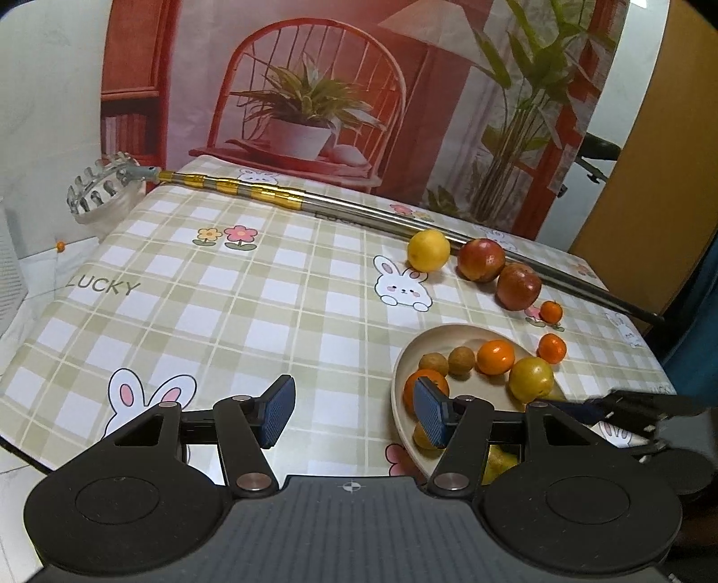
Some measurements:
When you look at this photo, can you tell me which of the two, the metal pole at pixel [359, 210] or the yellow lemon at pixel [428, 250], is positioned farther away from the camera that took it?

the metal pole

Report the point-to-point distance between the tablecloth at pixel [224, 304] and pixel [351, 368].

about 13.4 centimeters

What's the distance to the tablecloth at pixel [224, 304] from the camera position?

about 30.4 centimeters

